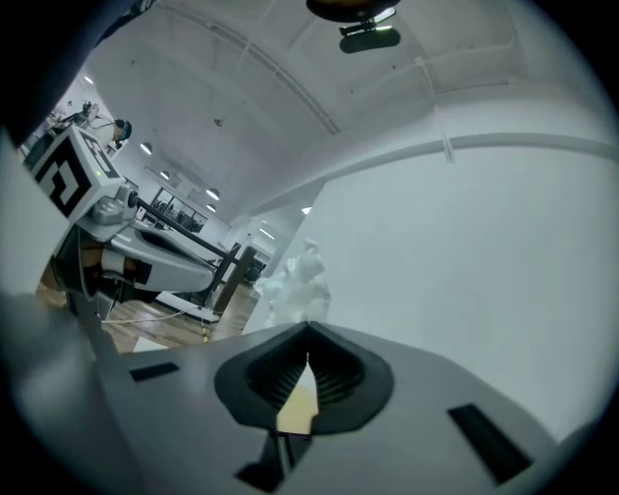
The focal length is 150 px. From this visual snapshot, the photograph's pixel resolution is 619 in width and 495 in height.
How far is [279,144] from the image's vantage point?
2.876m

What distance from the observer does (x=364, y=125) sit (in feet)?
4.766

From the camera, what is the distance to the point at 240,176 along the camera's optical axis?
4631 millimetres

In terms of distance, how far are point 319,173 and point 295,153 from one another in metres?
2.033

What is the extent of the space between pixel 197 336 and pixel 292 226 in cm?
406.7

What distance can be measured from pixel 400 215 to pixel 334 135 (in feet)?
7.103

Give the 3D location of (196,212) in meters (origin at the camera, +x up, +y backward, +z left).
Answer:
(1.669, -5.949, 5.392)

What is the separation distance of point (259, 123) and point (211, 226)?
18.095 ft

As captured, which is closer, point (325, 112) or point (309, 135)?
point (325, 112)

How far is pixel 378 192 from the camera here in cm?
78.3

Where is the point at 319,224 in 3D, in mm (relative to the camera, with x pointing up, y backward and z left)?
(164, -1035, -73)

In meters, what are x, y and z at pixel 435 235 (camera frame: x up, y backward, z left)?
(0.047, -0.447, -0.466)

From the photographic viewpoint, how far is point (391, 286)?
48.2cm

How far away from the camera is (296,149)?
2840mm

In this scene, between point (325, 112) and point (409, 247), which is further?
point (325, 112)

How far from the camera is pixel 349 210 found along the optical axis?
34.81 inches

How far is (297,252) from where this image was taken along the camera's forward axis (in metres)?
1.040

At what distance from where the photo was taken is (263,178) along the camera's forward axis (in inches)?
168.00

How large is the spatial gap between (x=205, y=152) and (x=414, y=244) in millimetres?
6265

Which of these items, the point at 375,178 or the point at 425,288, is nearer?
the point at 425,288

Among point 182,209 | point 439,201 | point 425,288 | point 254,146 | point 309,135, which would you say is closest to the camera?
point 425,288

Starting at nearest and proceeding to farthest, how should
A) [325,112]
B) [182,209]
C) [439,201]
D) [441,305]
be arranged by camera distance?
[441,305]
[439,201]
[325,112]
[182,209]

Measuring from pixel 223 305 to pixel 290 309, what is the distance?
248.2cm
